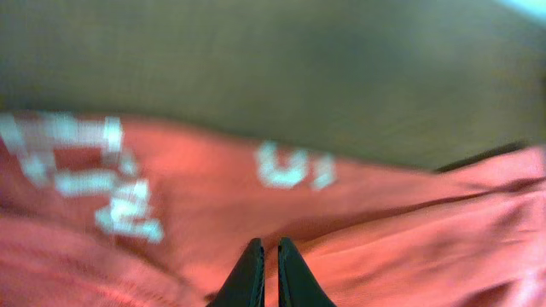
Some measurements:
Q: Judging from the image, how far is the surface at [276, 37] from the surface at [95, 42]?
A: 0.115 metres
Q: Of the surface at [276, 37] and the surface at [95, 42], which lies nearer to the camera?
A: the surface at [95, 42]
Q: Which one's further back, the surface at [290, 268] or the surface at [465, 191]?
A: the surface at [465, 191]
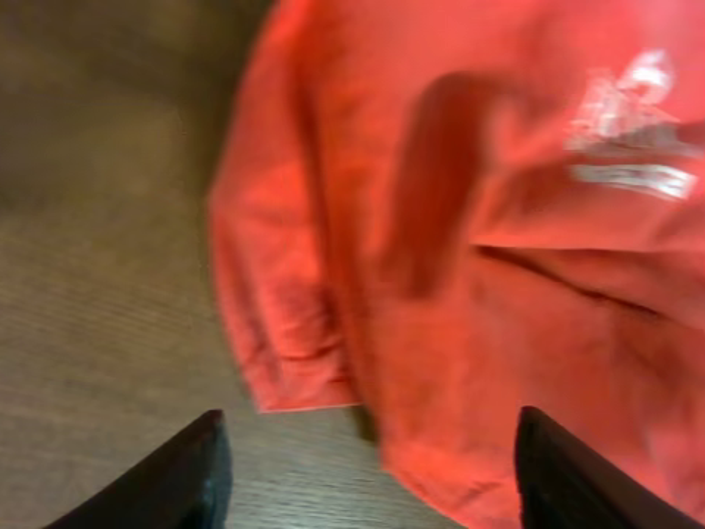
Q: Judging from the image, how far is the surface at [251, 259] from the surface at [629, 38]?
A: 0.245 metres
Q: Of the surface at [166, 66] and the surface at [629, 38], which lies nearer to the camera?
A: the surface at [166, 66]
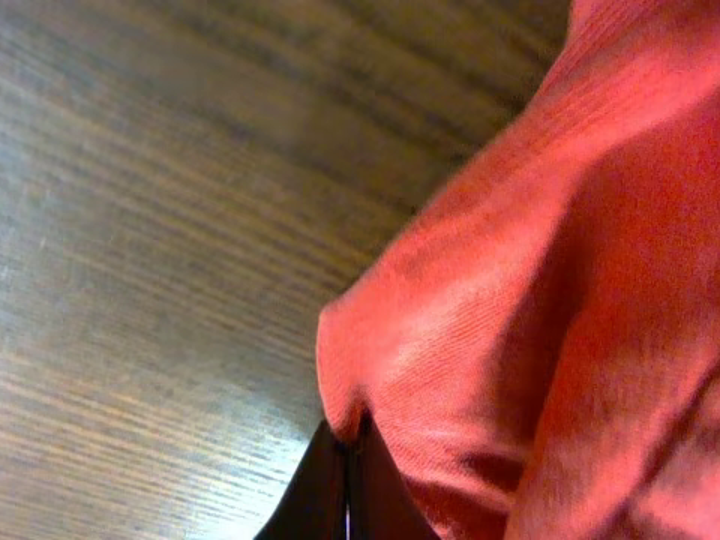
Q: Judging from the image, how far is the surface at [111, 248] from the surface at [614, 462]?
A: 0.105 metres
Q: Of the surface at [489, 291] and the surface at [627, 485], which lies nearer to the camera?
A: the surface at [489, 291]
